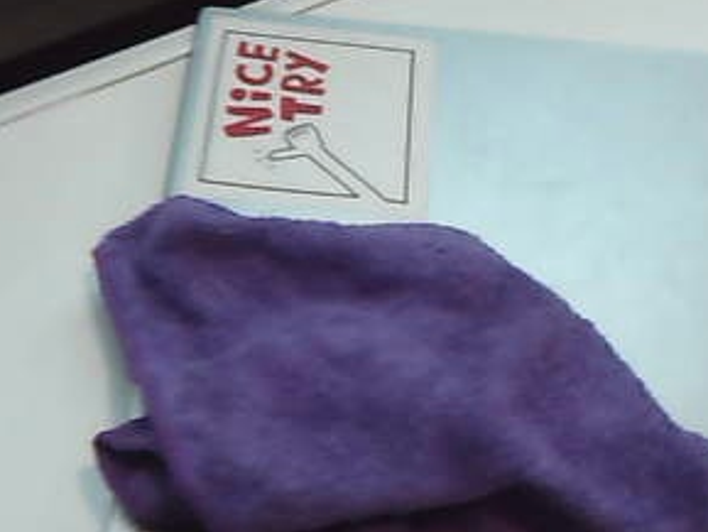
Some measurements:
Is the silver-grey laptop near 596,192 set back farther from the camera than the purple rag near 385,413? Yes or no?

yes

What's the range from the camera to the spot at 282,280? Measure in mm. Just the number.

355

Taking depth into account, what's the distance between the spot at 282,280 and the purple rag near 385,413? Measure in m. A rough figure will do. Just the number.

0.07

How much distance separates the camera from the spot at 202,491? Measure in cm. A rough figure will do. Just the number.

30

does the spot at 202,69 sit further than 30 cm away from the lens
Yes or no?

yes

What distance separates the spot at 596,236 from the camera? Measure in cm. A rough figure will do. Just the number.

41

